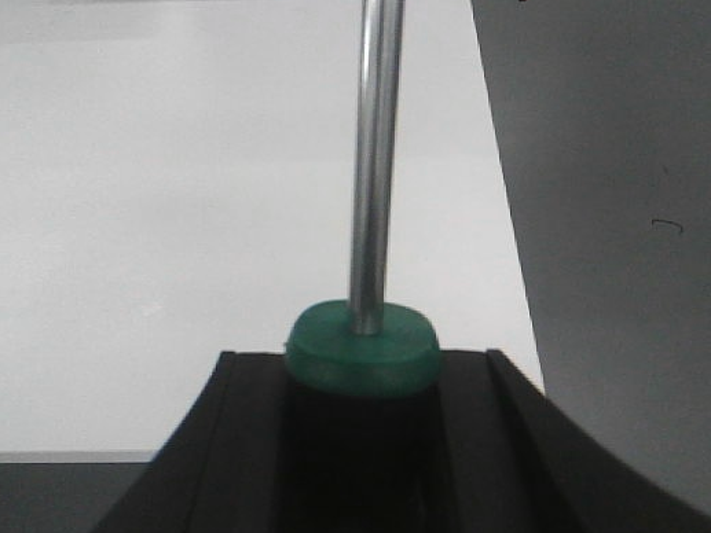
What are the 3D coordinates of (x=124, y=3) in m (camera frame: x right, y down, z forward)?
(-0.318, -0.363, 0.930)

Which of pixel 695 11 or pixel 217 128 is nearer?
pixel 217 128

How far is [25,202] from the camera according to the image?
695 millimetres

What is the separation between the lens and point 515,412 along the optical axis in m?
0.093

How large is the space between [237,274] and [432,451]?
1.779 feet

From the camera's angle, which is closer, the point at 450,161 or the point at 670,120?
the point at 450,161

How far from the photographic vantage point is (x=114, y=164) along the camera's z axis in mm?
728

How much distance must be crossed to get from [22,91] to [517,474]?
87.7cm

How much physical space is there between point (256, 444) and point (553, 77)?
2.007 m

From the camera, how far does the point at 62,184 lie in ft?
2.326

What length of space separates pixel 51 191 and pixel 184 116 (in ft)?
0.543

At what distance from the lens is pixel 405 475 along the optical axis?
0.100 meters

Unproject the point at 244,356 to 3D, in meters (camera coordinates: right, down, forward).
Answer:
(-0.017, 0.014, 0.109)

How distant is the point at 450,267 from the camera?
617mm

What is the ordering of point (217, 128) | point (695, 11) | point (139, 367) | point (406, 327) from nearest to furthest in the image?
1. point (406, 327)
2. point (139, 367)
3. point (217, 128)
4. point (695, 11)

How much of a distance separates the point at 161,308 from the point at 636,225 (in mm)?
1289

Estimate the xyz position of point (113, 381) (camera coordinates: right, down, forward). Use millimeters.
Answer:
(-192, 91, 558)

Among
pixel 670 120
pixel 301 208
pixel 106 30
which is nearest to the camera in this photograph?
pixel 301 208

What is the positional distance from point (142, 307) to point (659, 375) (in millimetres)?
1101

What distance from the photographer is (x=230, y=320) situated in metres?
0.591

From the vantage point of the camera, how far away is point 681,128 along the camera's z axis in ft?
5.839

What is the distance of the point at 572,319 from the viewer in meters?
1.449
